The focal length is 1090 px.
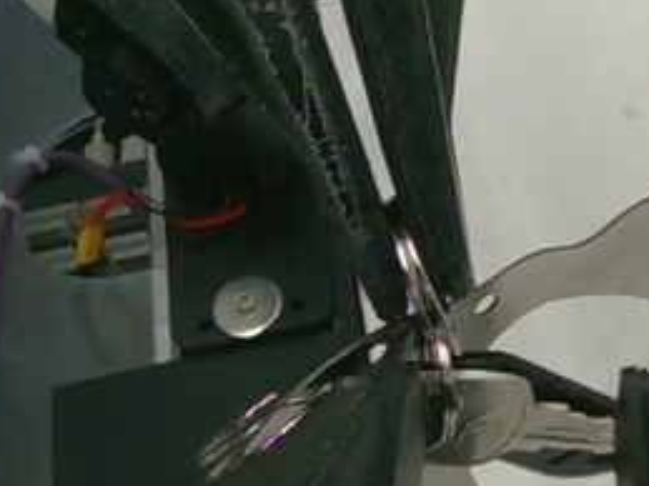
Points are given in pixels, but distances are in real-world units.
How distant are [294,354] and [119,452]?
0.263 ft

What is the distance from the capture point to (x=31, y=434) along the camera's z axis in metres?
0.48

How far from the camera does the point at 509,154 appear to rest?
50.2 cm

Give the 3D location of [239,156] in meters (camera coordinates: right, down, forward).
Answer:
(-0.034, -0.037, 0.490)

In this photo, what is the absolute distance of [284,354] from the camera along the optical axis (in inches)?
18.66

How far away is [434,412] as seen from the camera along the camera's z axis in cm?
15.0

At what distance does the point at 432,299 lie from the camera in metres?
0.14

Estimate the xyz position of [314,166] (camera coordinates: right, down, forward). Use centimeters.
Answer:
(-0.1, -0.9, 13.7)

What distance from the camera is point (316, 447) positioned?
0.11m

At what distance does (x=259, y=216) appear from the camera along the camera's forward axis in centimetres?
50.5

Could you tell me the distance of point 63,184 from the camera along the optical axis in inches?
21.35

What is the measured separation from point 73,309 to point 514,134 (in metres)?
0.21

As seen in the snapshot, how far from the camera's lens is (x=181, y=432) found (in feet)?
1.53

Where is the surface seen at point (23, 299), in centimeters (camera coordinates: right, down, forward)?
(-13.0, 2.5, 52.0)

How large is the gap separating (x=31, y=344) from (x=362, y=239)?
1.287ft
